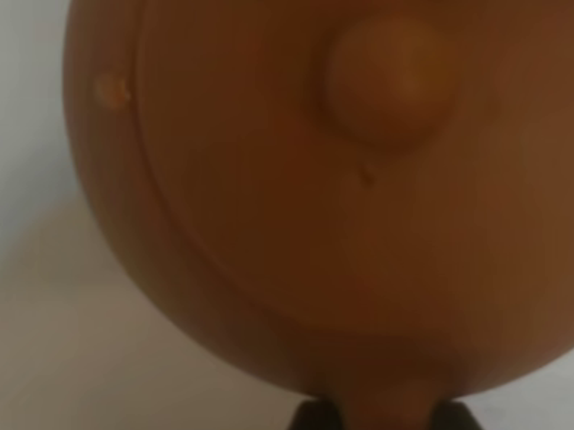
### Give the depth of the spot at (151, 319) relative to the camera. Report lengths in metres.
0.219

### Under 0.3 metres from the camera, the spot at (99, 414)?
yes

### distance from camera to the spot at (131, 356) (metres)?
0.222

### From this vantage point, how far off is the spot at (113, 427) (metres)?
0.227

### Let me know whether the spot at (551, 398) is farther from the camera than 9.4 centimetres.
yes

